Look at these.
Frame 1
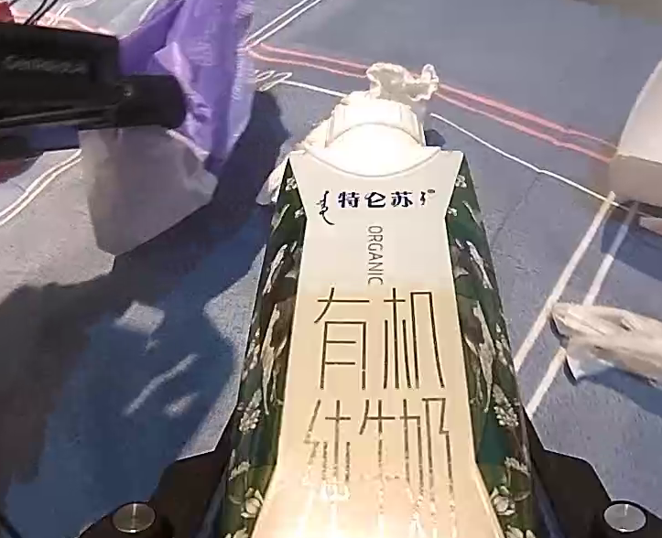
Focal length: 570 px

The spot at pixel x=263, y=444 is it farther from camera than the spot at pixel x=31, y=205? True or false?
false
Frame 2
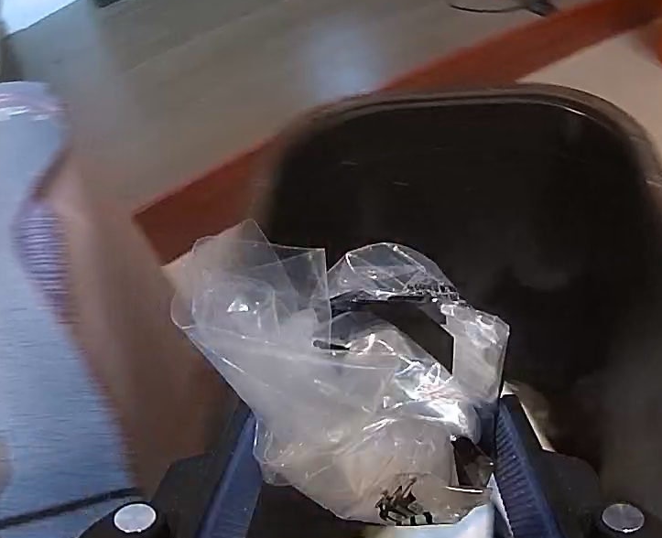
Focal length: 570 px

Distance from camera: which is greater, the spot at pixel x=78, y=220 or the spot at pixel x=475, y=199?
the spot at pixel x=475, y=199
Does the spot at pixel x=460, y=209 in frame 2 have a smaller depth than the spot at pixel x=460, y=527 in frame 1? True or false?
false
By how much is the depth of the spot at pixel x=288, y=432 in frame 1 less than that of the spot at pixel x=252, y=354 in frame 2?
0.8 inches
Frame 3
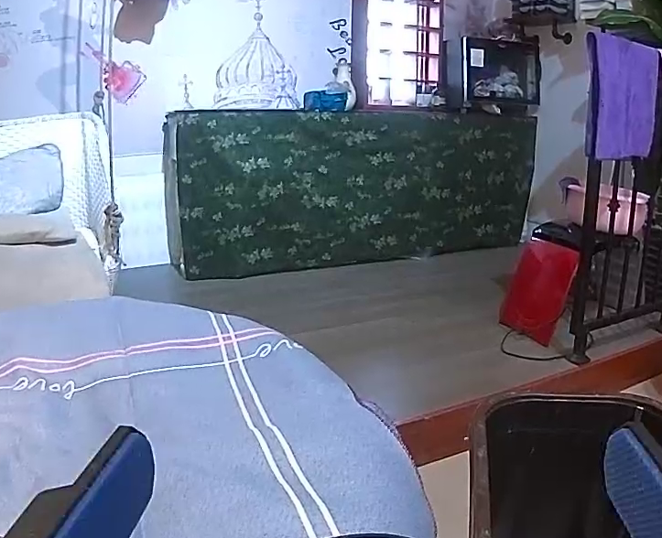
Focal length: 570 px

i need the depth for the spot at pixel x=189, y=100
roughly 105.7 inches
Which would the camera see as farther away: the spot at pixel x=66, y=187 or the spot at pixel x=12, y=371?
the spot at pixel x=66, y=187
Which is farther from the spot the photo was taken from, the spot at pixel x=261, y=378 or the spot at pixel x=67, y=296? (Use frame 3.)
the spot at pixel x=67, y=296
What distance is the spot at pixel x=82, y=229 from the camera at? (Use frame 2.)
roughly 10.7 inches
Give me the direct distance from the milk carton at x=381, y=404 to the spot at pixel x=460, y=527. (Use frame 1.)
roughly 0.9 inches
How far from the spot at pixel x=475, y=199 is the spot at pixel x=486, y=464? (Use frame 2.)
roughly 10.4 inches
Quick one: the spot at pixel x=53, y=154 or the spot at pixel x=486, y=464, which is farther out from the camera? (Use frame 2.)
the spot at pixel x=53, y=154
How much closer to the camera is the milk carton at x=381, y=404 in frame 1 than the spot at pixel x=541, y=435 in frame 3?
17.5 inches
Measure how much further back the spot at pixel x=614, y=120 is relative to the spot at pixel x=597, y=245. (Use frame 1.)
roughly 2.4 inches
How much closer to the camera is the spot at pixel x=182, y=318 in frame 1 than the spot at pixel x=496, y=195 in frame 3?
105.4 inches
